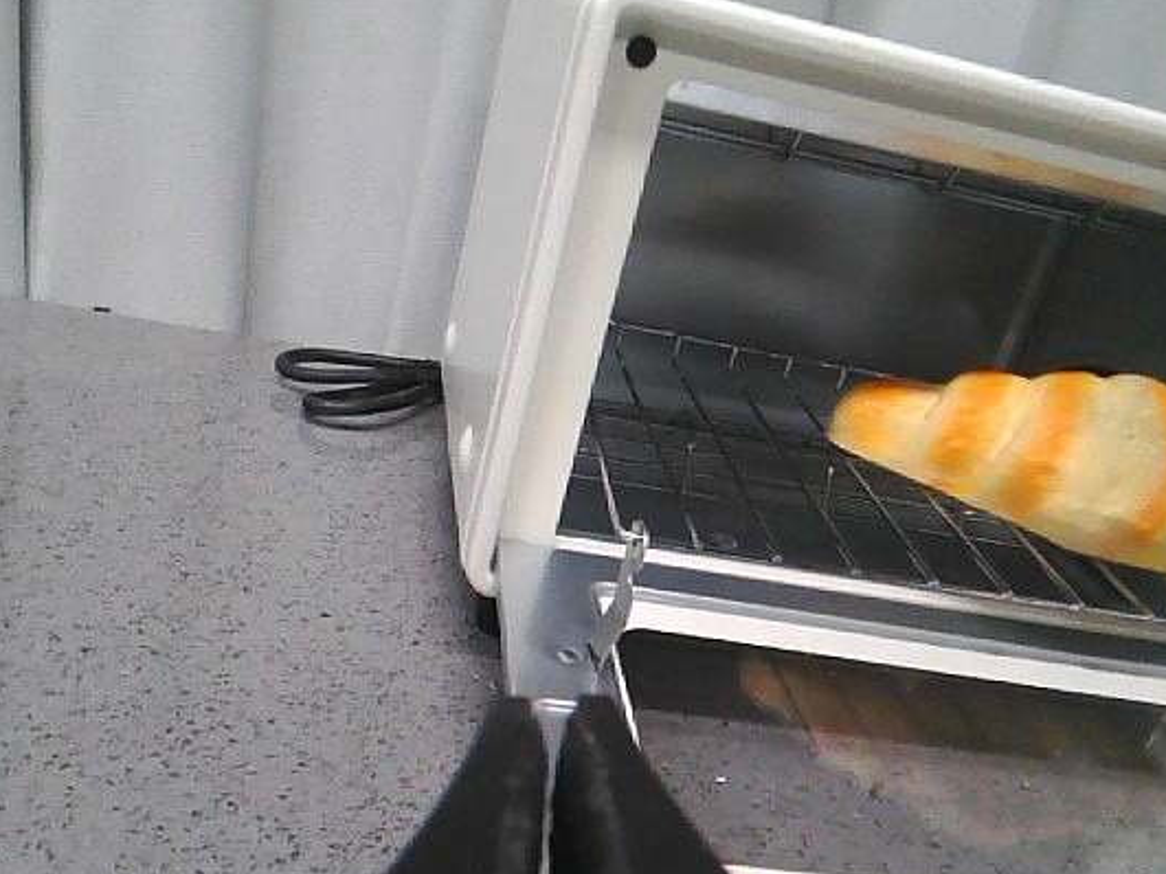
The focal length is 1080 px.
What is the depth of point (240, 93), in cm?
53.8
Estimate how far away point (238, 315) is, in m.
0.584
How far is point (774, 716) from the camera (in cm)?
35.1
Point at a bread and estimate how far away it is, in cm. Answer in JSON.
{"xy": [1105, 466], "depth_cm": 32.5}
